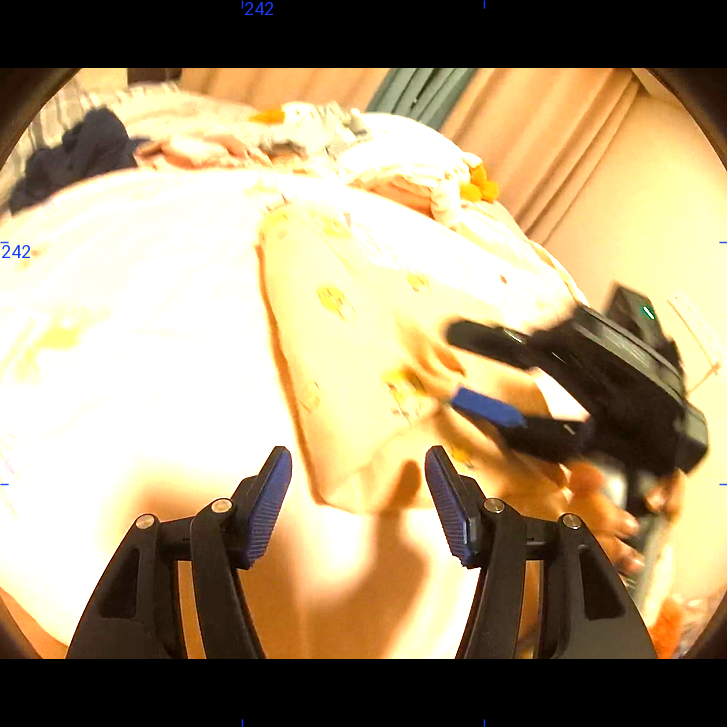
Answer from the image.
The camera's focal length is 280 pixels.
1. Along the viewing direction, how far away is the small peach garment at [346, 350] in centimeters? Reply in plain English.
About 15.4cm from the camera.
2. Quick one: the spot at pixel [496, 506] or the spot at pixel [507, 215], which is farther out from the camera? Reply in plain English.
Probably the spot at pixel [507, 215].
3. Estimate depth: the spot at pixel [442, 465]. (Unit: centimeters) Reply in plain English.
9.9cm from the camera.
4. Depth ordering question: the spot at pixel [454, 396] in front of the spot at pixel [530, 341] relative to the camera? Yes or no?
No
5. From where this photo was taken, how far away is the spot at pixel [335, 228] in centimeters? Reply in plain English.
It's 22.0cm away.
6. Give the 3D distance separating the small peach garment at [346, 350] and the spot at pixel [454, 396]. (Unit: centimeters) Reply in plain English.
Roughly 7.5cm in a straight line.
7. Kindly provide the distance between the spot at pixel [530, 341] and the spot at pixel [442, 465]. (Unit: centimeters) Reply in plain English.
I get 6.7cm.
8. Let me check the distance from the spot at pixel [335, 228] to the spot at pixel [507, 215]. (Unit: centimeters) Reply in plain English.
About 131.8cm, straight-line.
